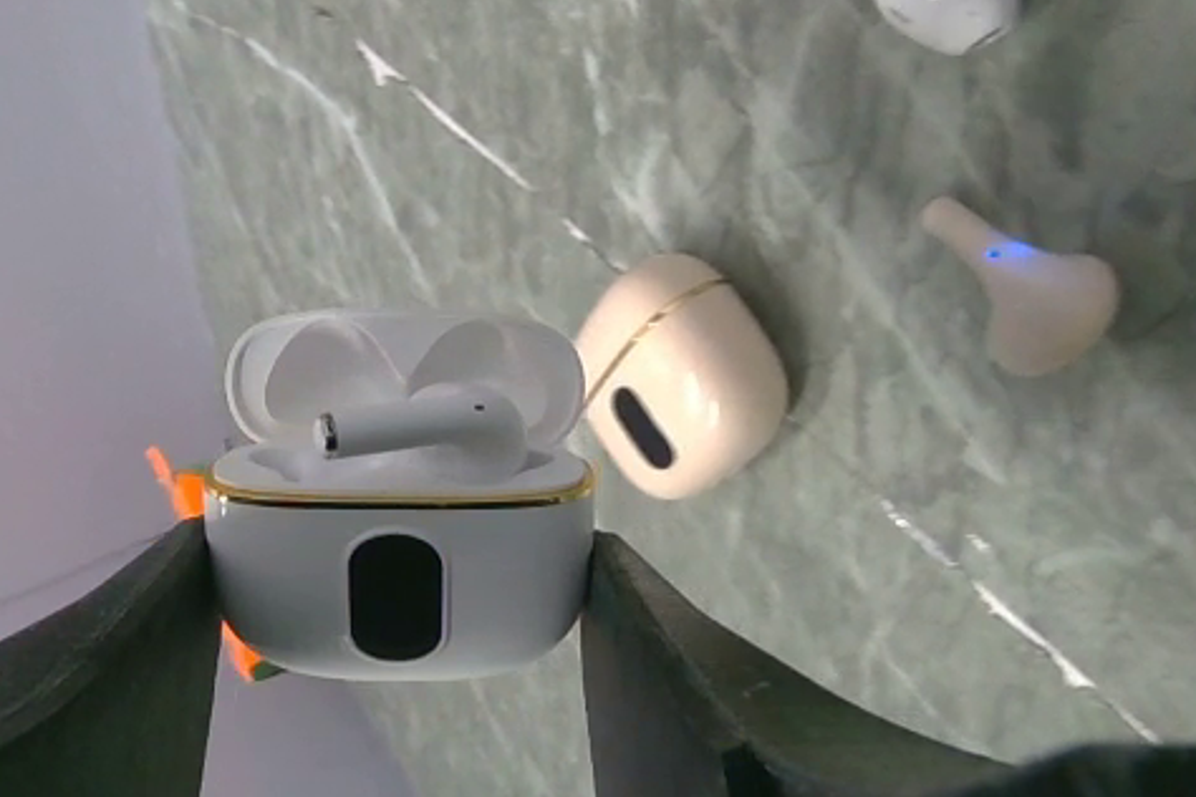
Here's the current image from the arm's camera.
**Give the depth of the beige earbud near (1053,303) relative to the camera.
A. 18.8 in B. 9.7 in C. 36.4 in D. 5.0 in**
D

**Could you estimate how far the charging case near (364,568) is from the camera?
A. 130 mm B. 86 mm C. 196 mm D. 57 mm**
A

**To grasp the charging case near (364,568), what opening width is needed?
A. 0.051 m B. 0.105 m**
A

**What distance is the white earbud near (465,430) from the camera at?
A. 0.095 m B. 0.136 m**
B

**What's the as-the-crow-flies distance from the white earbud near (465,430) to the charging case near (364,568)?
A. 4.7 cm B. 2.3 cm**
B

